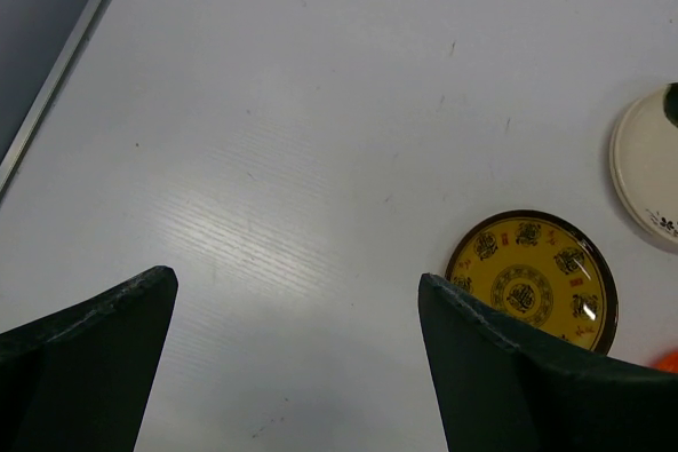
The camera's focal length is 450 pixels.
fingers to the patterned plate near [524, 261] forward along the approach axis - 140 mm
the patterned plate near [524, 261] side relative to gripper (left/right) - right
